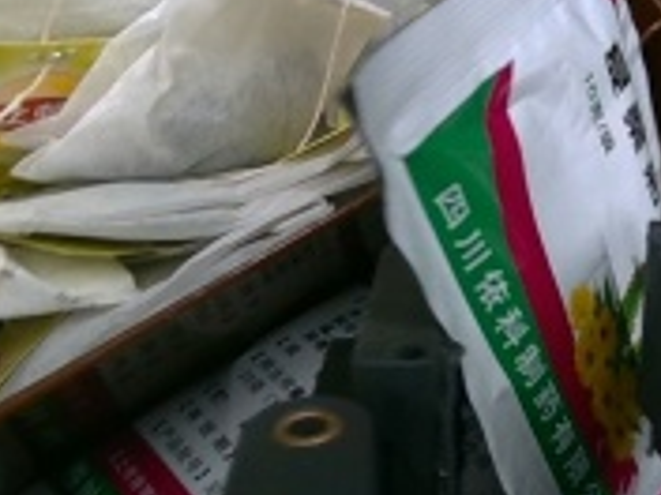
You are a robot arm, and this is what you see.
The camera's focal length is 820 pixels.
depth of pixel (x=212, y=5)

Close to 11.5 centimeters.

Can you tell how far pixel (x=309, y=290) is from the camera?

Close to 13.0 centimeters.

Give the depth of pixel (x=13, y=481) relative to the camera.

About 11.4 centimeters.

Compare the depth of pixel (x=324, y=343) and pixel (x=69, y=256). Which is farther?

Pixel (x=324, y=343) lies farther out.

